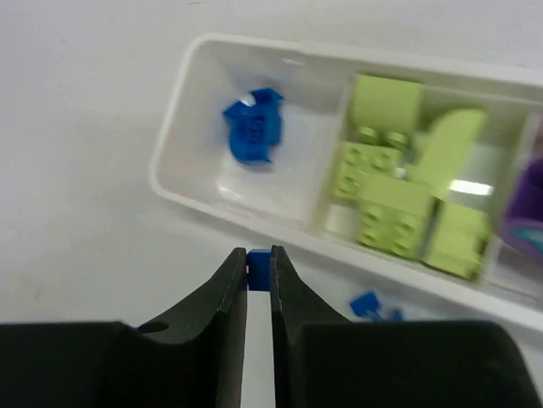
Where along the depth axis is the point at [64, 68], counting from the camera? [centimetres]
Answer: ~34.8 centimetres.
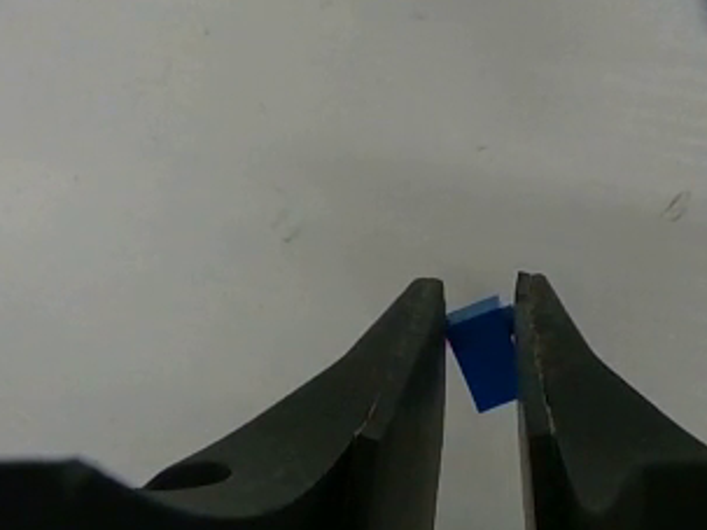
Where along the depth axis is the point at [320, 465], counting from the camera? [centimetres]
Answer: ~8.0 centimetres.
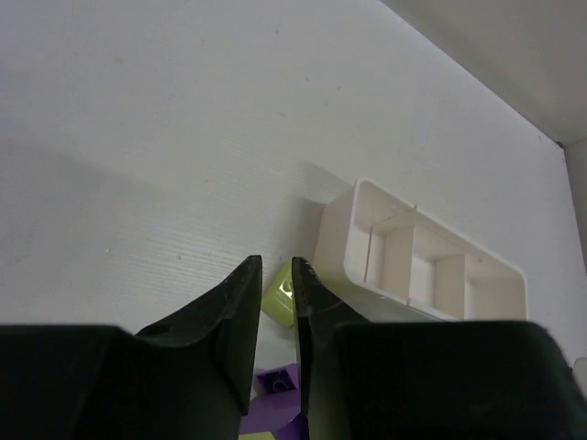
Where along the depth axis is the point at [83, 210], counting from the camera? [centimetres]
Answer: ~24.4 centimetres.
